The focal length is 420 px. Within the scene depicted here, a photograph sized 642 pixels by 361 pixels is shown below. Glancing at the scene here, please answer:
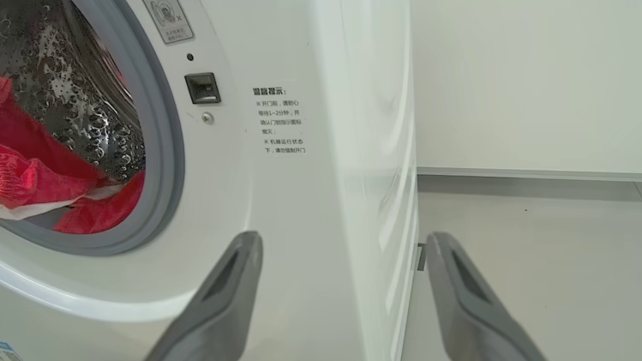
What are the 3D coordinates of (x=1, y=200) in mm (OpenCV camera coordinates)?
(-211, 13, 273)

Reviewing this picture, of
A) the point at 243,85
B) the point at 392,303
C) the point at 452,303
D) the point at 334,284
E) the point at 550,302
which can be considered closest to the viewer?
the point at 452,303

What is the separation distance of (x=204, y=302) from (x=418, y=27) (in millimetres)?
737

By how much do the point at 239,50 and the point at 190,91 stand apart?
0.06 m

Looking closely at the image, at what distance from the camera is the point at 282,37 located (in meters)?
0.23

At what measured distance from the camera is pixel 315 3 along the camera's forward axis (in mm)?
226

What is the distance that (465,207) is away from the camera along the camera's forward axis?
85.7 centimetres

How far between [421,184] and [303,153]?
73.4 cm

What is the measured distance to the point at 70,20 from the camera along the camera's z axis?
0.65 m

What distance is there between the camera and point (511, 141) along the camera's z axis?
0.78m

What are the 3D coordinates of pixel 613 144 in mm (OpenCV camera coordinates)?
(507, -64, 732)

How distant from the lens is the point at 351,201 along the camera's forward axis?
0.29 metres

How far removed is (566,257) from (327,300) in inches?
21.43

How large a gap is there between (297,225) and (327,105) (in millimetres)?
88

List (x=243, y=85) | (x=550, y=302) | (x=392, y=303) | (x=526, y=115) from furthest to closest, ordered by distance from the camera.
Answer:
(x=526, y=115) > (x=550, y=302) > (x=392, y=303) > (x=243, y=85)

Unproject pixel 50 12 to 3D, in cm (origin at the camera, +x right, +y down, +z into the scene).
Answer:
(-39.2, -24.1, 63.1)

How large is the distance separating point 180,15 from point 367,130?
0.502 ft

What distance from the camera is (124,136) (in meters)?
0.64

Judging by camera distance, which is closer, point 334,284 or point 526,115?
point 334,284

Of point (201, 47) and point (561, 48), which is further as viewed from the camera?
point (561, 48)

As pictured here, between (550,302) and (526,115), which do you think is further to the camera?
(526,115)

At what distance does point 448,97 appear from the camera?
0.78 meters

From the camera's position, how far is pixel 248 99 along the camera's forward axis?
254 mm
